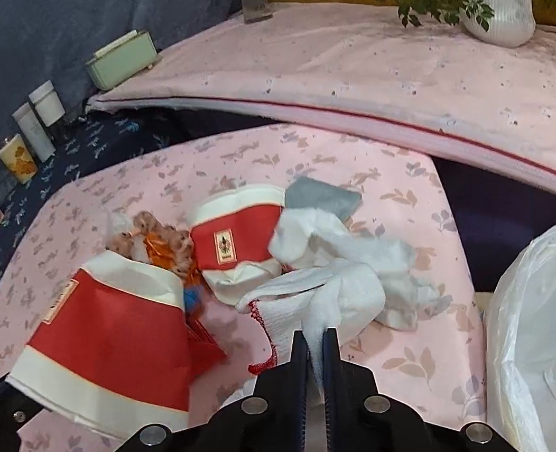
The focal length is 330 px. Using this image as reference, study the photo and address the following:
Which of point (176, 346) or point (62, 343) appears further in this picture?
point (176, 346)

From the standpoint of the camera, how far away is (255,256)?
0.245 m

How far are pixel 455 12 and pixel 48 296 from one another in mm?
802

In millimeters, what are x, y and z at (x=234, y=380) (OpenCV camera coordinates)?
(-32, 107, 211)

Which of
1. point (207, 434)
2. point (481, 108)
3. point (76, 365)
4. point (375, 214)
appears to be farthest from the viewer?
point (481, 108)

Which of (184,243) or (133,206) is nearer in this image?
(184,243)

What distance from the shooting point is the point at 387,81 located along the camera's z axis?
382mm

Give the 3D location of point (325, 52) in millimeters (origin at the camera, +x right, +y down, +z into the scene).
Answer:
(75, -311, 522)

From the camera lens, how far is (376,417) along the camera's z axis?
0.215 ft

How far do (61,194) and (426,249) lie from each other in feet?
2.038

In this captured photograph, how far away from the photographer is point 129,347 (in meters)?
0.130

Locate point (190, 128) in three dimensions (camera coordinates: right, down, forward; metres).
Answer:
(-0.233, -0.258, 0.820)

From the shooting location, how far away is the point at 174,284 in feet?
0.506

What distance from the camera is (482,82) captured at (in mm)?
358

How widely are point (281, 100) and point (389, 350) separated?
1.122 feet

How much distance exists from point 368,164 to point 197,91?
0.342m

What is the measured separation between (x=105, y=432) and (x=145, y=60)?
36.80 inches

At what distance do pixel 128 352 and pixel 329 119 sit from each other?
13.36 inches

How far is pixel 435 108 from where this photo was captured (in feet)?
1.031

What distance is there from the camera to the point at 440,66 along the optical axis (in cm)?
40.9

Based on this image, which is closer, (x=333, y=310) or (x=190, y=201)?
(x=333, y=310)

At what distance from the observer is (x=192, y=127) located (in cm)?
82.0

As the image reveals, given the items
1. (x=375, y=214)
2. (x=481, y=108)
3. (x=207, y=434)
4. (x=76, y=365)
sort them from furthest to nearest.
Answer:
(x=481, y=108) > (x=375, y=214) > (x=76, y=365) > (x=207, y=434)
